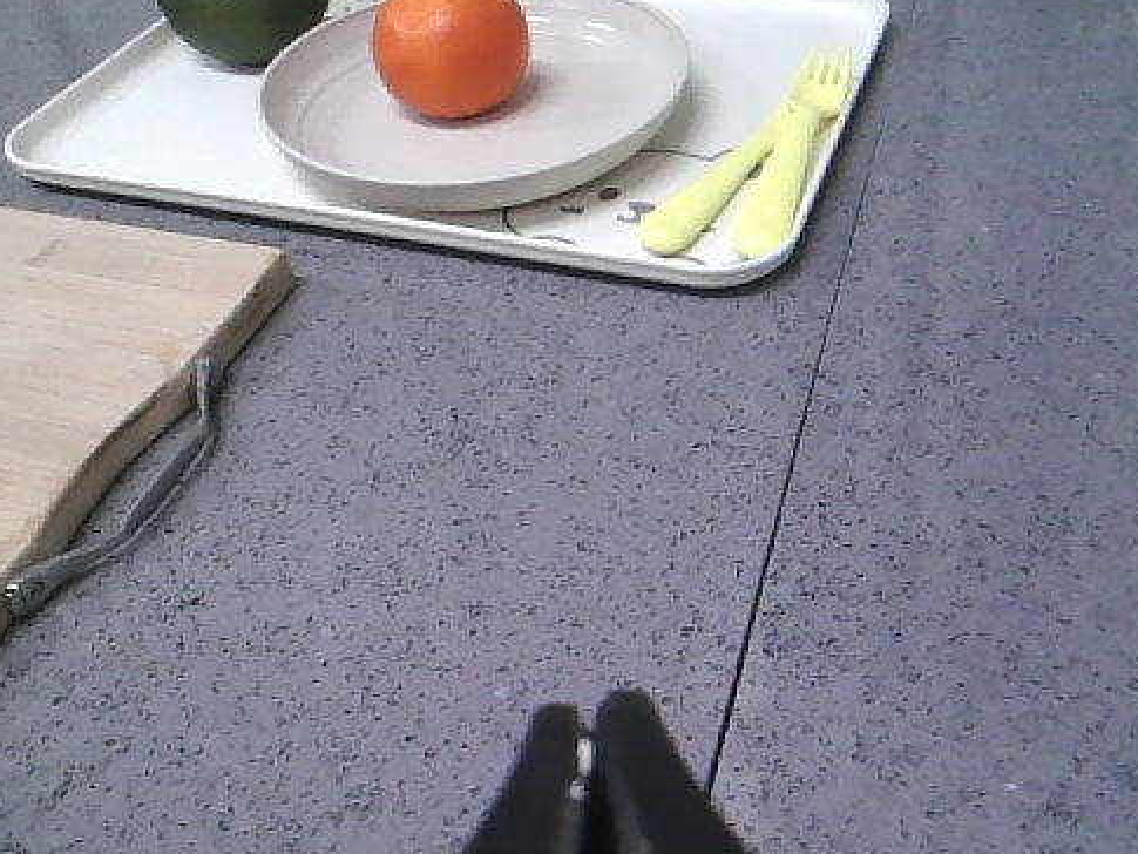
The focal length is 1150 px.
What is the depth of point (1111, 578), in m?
0.341
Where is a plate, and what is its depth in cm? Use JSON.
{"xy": [608, 62], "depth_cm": 58.6}
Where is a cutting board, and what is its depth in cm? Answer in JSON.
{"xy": [19, 346], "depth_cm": 42.7}
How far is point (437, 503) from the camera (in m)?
0.379
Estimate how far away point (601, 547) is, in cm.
36.0
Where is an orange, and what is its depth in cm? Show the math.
Location: (454, 29)
Edges: (371, 45), (529, 45)
Span in the image = 529 - 371 = 158 px
Physical span ≈ 7.1 cm
Depth = focal length × physical span / span in the image = 1150 × 7.1 / 158 = 51.7 cm
